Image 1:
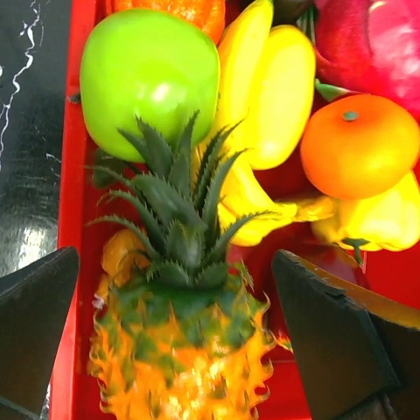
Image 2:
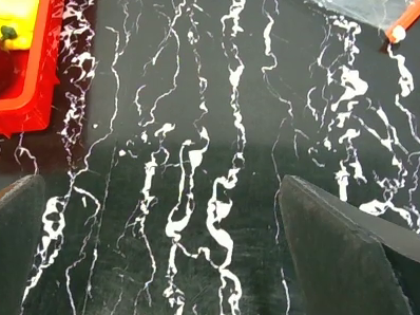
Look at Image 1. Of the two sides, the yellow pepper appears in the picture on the right.
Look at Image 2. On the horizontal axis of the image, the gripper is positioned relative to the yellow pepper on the right.
